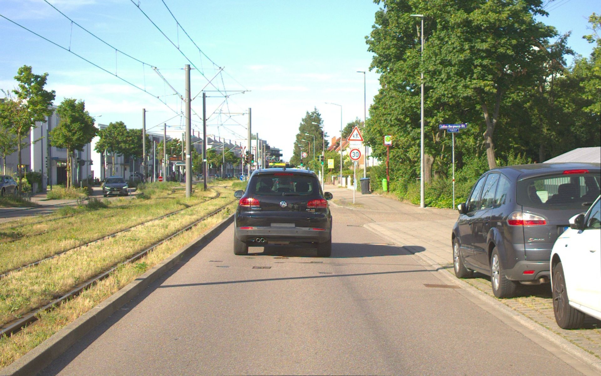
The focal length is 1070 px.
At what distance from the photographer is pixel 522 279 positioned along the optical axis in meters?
12.6

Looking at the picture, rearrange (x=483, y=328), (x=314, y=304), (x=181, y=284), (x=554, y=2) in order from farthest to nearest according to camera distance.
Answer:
(x=554, y=2)
(x=181, y=284)
(x=314, y=304)
(x=483, y=328)

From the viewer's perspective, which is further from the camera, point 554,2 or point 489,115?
point 489,115

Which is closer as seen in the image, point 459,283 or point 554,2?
point 459,283

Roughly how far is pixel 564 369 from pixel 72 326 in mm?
4924

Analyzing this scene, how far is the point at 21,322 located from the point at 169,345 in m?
2.46

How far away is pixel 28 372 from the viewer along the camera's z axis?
776 cm

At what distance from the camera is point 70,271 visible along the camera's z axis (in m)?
15.9

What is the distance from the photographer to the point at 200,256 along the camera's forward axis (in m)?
19.9

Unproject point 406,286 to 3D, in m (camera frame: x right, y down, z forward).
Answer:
(1.52, 1.42, 15.04)

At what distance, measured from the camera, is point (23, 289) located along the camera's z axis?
13939 mm

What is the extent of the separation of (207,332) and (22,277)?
5799 millimetres

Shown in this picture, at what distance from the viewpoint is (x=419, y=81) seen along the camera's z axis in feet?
163

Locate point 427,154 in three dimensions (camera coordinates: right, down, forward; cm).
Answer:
(725, -168, 6017)

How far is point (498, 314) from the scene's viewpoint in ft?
40.0

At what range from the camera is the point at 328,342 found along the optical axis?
388 inches

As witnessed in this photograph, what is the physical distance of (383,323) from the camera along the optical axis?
1118 centimetres

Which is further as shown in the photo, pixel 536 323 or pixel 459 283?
pixel 459 283

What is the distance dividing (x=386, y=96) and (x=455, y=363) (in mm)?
48895

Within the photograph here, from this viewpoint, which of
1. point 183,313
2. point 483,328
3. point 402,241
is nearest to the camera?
point 483,328

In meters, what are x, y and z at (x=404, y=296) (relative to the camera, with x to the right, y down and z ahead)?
(1.36, 1.44, 13.76)

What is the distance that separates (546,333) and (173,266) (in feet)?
23.8

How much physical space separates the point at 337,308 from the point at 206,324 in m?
2.07
